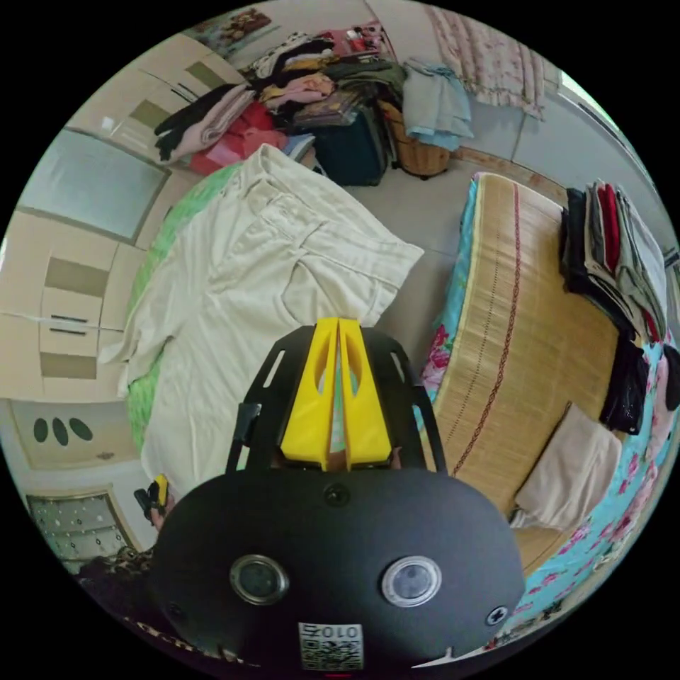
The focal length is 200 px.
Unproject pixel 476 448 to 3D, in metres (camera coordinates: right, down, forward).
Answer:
(0.360, 0.268, 0.411)

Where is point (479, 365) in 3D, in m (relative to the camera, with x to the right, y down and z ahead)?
(0.349, 0.046, 0.422)

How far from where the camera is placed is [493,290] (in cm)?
41.8

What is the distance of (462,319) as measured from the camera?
1.467 feet

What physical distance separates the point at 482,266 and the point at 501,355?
9.52 inches

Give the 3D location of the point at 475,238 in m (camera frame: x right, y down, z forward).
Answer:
(0.385, -0.308, 0.436)

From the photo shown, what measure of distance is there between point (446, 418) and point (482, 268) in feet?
1.35

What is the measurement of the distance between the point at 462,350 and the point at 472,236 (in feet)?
1.11

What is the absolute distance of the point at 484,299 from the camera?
42.6 centimetres

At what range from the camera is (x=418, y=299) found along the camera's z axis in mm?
1027

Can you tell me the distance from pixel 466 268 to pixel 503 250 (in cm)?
13.5

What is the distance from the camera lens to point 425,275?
101.6cm

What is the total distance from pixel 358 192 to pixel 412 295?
0.91 m

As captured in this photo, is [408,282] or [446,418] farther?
[408,282]

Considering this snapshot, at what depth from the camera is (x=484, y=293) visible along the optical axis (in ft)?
1.40

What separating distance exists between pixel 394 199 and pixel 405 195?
82mm

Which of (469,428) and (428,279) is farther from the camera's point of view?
(428,279)

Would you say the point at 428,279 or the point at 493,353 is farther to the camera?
the point at 428,279

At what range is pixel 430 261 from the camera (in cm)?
100.4

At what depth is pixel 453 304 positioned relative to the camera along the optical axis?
1.541 feet

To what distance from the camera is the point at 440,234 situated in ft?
3.21
